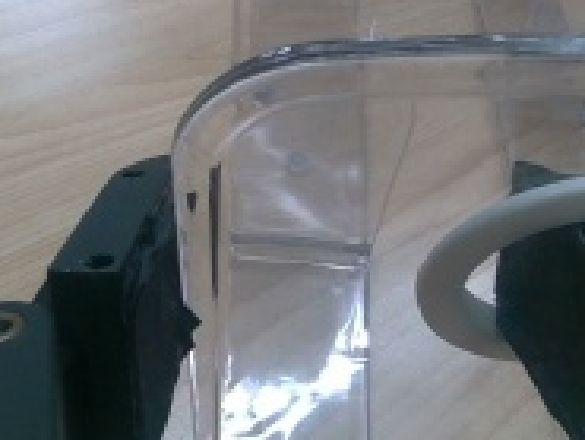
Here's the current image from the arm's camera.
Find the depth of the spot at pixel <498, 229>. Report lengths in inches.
3.7 inches

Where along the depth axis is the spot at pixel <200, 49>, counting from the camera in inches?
11.1 inches

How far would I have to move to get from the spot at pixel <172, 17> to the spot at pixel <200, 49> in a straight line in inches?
1.0 inches

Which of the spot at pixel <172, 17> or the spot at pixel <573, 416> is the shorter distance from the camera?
the spot at pixel <573, 416>

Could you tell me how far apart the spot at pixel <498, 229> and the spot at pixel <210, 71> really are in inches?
7.8 inches

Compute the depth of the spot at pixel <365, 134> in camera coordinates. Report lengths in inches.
10.1 inches

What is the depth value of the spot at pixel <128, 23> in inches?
11.3 inches

